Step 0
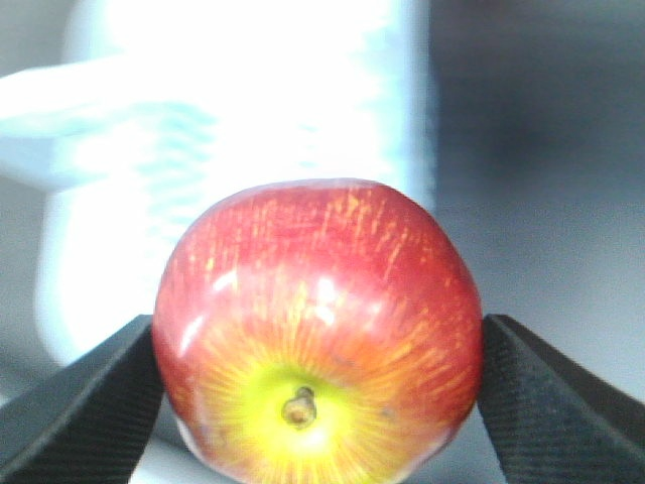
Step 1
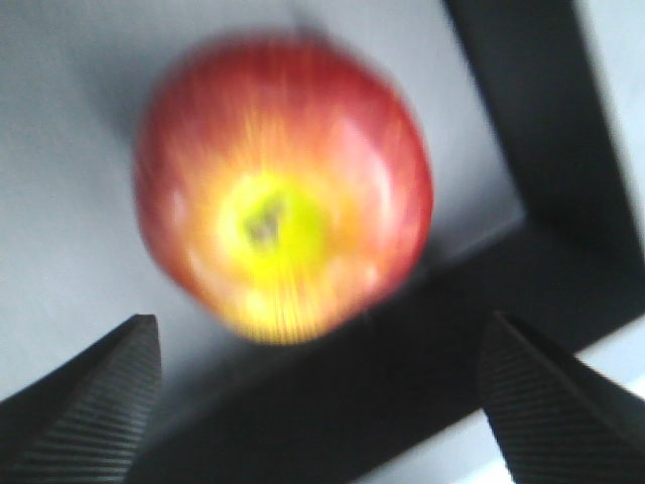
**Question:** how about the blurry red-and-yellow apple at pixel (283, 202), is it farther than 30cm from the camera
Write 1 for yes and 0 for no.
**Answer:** 0

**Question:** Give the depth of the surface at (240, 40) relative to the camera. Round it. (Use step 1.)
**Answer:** 12cm

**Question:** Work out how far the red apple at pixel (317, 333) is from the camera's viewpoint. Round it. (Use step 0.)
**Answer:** 10cm

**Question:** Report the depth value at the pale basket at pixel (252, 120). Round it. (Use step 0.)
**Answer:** 38cm

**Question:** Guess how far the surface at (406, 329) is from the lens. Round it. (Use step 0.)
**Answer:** 10cm

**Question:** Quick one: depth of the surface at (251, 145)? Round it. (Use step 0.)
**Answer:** 38cm

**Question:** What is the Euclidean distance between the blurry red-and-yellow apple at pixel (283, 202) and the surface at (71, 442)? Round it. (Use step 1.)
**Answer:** 6cm

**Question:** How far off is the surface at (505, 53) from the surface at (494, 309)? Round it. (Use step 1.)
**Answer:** 10cm

